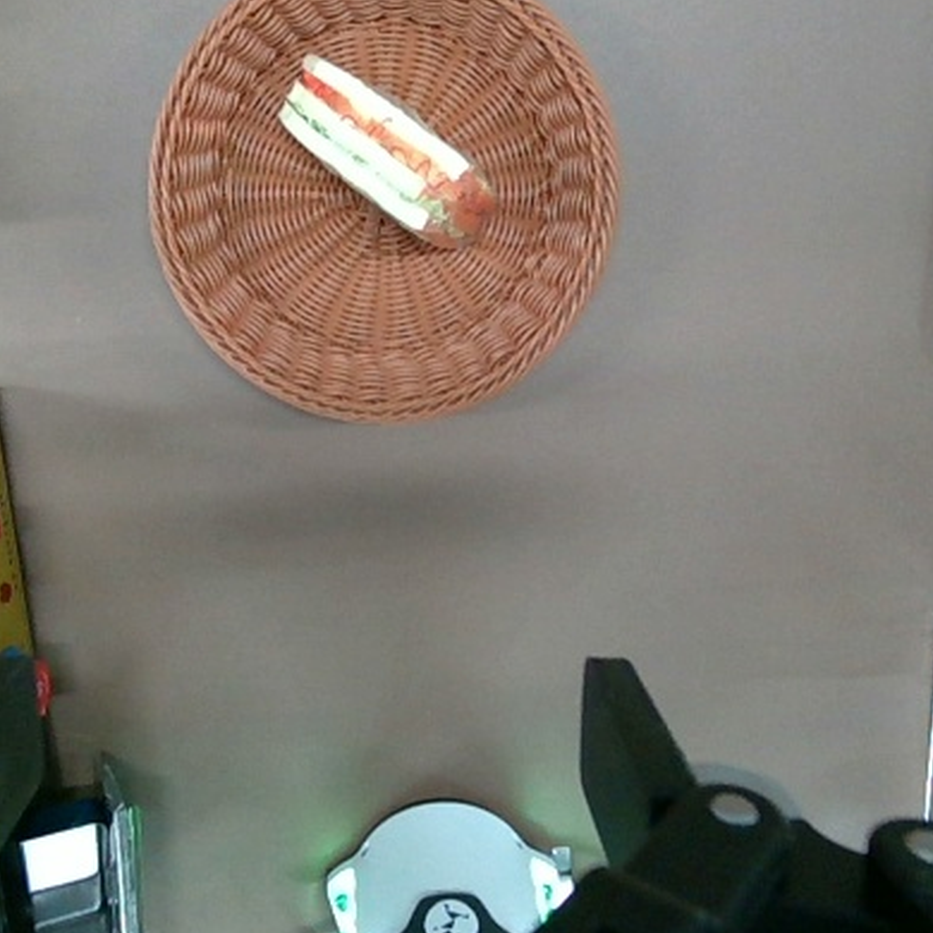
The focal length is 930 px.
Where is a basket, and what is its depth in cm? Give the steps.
Position in the image: (357, 321)
Opposite edges: (151, 181), (616, 181)
Apparent span = 616 - 151 = 465 px
Real span ≈ 28.7 cm
Depth = focal length · real span / apparent span = 930 · 28.7 / 465 = 57.4 cm
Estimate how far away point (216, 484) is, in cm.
67.8
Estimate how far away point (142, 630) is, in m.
0.704
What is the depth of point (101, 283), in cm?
64.2
